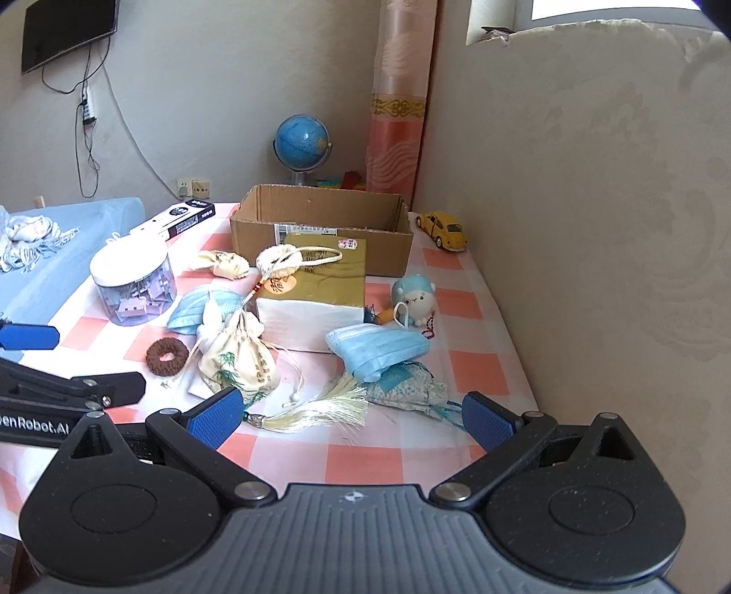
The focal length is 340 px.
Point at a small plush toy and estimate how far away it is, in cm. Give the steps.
Location: (412, 294)
Edges: (391, 300), (435, 300)
Size in pixels = 435 − 391 = 44 px
Physical size ≈ 4.6 cm
Depth = focal length × physical size ÷ size in pixels = 340 × 4.6 ÷ 44 = 35.5 cm
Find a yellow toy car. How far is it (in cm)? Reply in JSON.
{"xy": [442, 227], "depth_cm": 50.9}
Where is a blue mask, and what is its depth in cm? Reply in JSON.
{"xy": [369, 349], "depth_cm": 26.8}
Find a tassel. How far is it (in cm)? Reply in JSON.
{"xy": [341, 405], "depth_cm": 27.3}
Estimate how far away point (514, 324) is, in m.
0.367
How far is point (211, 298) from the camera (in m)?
0.295
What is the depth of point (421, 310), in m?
0.349
